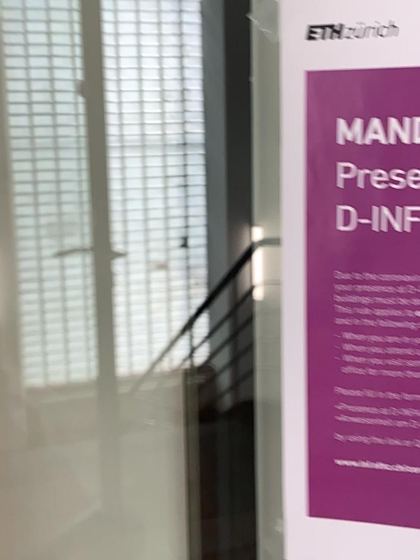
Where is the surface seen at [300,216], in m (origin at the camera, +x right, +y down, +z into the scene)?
(0.05, -0.03, 0.44)

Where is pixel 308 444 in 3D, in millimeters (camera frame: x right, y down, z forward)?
(52, 87, 451)

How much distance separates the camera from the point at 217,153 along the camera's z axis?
2.87ft

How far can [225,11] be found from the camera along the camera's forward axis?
834 mm

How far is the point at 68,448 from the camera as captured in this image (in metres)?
1.42

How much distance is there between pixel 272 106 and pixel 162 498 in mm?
593

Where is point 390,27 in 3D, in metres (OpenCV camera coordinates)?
(0.08, -0.12, 0.38)

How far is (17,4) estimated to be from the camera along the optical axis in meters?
1.34

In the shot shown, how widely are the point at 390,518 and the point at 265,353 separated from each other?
48 centimetres

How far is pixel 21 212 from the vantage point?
144cm

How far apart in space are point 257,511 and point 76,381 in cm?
47

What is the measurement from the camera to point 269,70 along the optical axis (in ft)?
2.85

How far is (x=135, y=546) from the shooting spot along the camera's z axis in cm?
128

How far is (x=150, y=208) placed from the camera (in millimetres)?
1094

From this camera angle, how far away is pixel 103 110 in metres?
1.15
